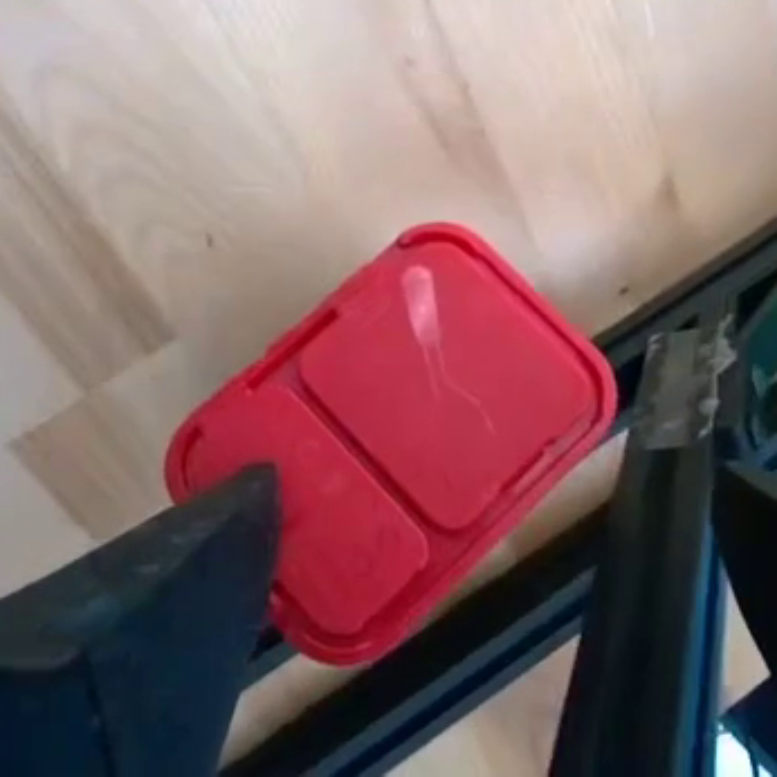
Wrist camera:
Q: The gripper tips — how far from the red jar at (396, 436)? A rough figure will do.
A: That's about 1 in.
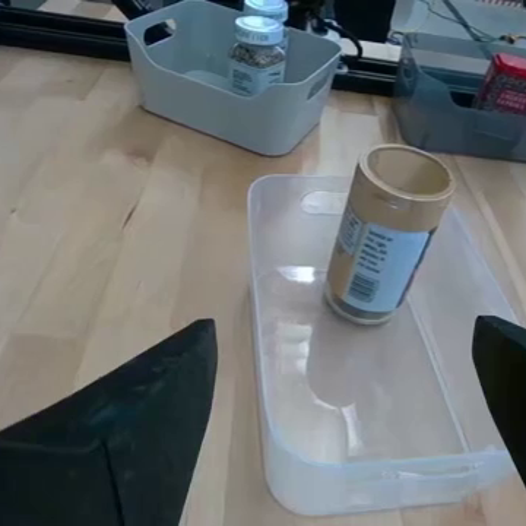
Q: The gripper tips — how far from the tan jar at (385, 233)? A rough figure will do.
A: That's about 7 in.
